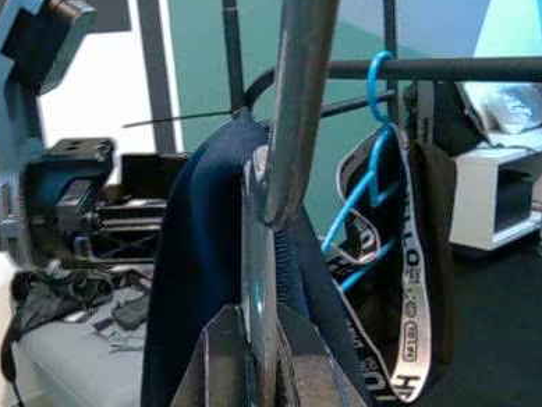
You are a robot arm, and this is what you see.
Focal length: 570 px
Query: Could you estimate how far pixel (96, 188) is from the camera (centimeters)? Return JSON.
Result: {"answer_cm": 27.2}
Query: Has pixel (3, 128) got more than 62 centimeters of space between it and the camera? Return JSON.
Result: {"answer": false}
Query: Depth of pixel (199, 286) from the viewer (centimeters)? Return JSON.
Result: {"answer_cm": 13.0}
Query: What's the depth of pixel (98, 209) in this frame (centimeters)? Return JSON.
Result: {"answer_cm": 26.7}
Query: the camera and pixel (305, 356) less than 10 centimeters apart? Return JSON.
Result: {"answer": true}
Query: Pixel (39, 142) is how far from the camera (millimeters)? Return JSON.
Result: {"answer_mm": 277}
